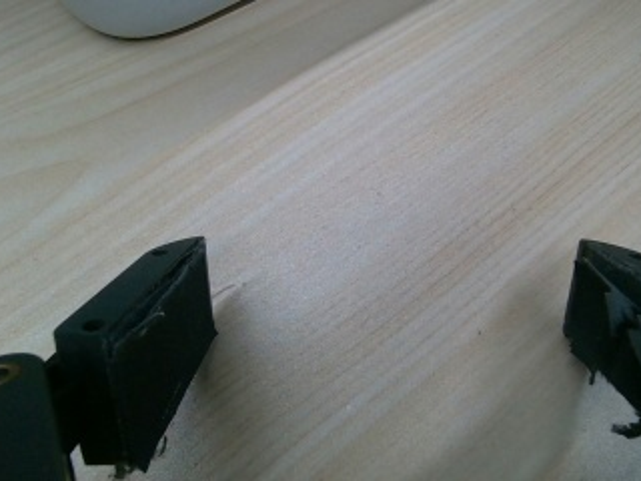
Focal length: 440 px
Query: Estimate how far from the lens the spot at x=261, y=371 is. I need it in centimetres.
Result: 9.9 centimetres from the camera.
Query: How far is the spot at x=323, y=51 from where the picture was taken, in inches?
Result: It's roughly 5.7 inches from the lens.
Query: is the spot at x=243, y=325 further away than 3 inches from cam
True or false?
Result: True
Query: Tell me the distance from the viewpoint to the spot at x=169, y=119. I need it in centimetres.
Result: Roughly 13.6 centimetres from the viewpoint.
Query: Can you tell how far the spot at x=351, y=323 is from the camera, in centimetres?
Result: It's about 10.2 centimetres away.
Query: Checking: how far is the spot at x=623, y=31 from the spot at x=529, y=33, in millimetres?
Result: Estimated: 33 millimetres.
